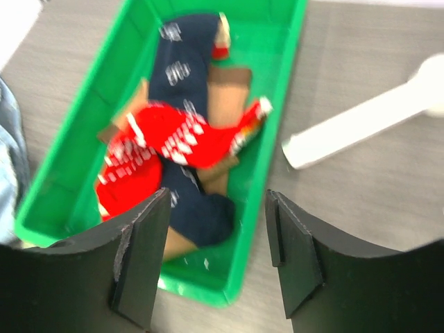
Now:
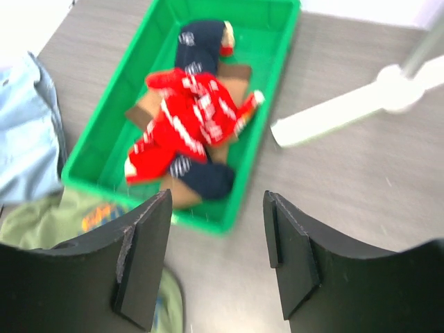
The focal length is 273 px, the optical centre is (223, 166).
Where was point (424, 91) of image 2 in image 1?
out of view
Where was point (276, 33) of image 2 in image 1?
[279, 27]
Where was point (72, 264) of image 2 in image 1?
on the gripper
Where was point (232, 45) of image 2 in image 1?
[227, 44]
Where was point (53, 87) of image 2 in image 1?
[17, 108]
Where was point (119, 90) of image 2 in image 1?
[89, 107]
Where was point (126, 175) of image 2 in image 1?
[102, 215]
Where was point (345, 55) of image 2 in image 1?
[368, 49]
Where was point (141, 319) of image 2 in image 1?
on the gripper
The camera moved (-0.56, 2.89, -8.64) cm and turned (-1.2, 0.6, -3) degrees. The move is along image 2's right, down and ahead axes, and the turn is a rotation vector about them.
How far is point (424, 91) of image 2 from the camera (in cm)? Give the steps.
In image 1: out of view, so can't triangulate
Depth ~ 38.1 cm
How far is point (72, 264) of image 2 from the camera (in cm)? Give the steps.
In image 1: it moves with the camera, so can't triangulate
Depth ~ 5.3 cm
